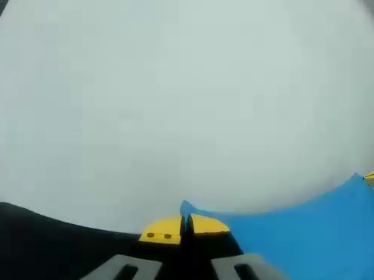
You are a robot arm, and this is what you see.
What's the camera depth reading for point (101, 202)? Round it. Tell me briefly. It's roughly 22 centimeters from the lens.
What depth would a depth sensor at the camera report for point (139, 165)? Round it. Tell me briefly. 22 centimeters from the camera.
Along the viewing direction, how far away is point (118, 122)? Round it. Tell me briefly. 20 centimeters from the camera.
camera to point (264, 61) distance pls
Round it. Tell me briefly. I'd say 22 centimeters.
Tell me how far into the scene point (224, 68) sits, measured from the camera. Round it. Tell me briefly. That's 21 centimeters.
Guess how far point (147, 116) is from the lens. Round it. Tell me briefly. Roughly 21 centimeters.
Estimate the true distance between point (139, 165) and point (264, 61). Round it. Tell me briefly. Roughly 26 centimeters in a straight line.
